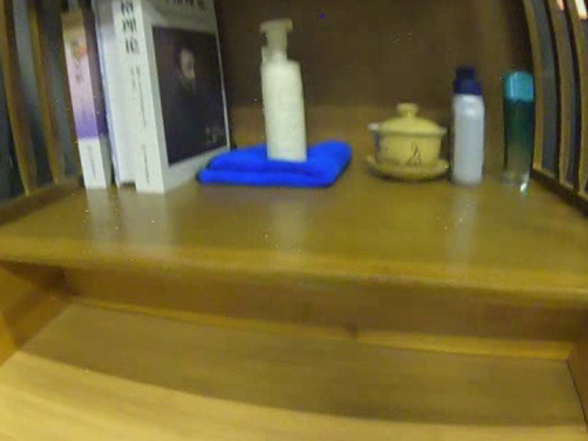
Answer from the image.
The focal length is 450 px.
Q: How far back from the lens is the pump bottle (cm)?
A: around 46.4 cm
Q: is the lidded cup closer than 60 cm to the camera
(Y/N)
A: Y
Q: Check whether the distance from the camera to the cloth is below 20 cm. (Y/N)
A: N
